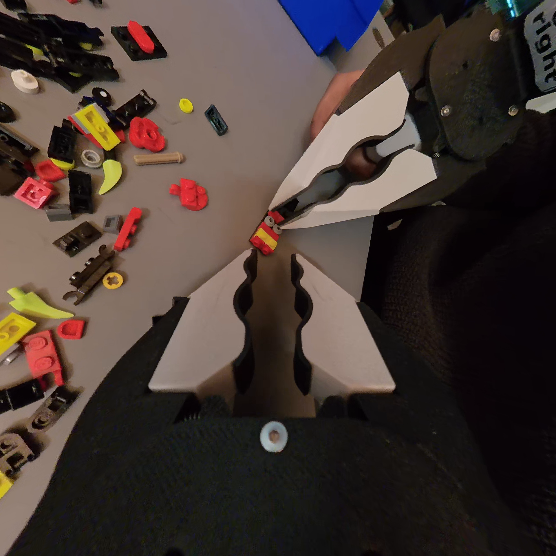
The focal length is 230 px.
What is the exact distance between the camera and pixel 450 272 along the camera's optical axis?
22.7cm

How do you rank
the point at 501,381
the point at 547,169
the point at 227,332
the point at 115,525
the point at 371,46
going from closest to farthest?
the point at 115,525 → the point at 227,332 → the point at 501,381 → the point at 547,169 → the point at 371,46

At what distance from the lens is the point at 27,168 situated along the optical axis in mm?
94

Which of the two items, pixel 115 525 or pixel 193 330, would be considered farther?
pixel 193 330

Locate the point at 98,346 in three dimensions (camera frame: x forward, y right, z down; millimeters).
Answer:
(103, -79, 30)

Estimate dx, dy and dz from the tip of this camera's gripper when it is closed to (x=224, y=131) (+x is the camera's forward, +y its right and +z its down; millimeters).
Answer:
(7, -36, -86)

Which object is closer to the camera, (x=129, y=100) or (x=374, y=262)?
(x=129, y=100)

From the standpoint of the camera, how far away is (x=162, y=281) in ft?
0.405

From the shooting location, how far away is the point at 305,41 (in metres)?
0.248

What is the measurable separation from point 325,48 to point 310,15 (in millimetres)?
30

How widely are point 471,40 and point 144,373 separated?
219mm

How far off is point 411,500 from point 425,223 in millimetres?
282

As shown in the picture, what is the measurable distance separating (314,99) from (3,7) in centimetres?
21.7

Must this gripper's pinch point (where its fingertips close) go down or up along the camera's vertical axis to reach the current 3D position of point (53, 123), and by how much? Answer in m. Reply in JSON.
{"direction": "up", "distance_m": 0.057}

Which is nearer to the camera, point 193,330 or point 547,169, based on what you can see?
point 193,330

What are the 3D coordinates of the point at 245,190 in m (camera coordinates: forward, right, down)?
(0.166, -0.023, -0.062)

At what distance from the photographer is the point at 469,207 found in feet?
0.943

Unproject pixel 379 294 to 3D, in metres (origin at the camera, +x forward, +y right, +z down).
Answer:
(0.230, 0.100, 0.016)

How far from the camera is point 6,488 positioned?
0.259 ft

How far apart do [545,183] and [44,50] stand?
415 millimetres

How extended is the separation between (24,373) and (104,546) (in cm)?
8.5

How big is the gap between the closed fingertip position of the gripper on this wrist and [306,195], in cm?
8.2

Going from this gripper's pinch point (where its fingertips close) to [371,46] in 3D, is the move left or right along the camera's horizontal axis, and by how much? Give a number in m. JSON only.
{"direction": "right", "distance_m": 0.143}

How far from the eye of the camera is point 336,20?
0.739ft

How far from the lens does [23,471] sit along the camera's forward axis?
0.275ft

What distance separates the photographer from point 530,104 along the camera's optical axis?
1.628 m

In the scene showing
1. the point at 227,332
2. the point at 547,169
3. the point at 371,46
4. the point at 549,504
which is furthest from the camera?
the point at 371,46
